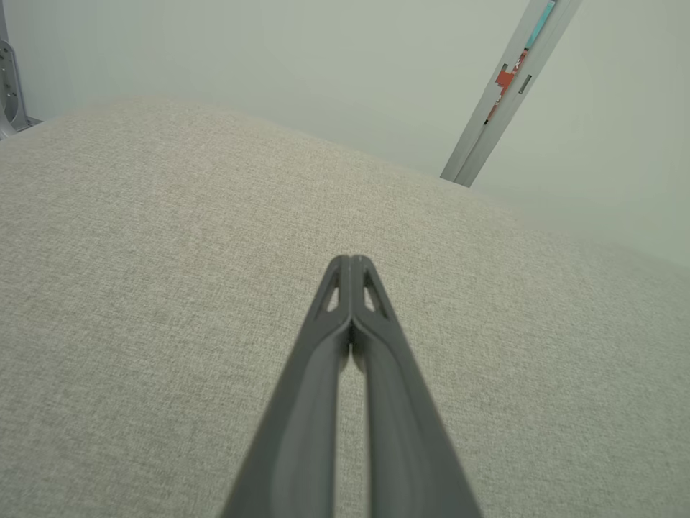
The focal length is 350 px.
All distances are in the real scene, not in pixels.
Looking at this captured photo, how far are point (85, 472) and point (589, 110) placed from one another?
87.4 cm

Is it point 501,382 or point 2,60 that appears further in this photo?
point 2,60

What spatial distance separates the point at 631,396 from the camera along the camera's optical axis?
251mm

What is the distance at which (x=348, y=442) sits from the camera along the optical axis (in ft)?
0.570

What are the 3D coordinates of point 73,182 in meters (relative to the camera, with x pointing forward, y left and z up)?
(0.250, 0.200, 0.056)

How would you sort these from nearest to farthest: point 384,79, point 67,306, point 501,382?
point 67,306 < point 501,382 < point 384,79

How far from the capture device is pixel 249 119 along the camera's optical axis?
1.442ft

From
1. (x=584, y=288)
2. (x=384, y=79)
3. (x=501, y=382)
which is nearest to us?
(x=501, y=382)

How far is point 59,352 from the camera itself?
6.41 inches

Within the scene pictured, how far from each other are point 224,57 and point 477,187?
0.601 metres

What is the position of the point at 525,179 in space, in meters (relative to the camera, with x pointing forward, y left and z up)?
(0.772, -0.397, 0.176)

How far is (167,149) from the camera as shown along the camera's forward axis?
0.316 metres

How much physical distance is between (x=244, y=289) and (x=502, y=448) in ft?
0.570

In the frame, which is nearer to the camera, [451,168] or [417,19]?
[417,19]

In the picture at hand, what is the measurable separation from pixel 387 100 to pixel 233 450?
688 mm

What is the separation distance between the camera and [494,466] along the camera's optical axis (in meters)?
0.188

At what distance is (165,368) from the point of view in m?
0.173

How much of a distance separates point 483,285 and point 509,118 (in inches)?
21.67

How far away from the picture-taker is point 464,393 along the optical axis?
212 mm

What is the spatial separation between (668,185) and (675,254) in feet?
0.679

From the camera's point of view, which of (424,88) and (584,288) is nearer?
(584,288)

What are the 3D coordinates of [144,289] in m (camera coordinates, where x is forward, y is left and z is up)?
(0.199, 0.115, -0.018)

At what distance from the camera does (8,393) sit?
0.146 meters
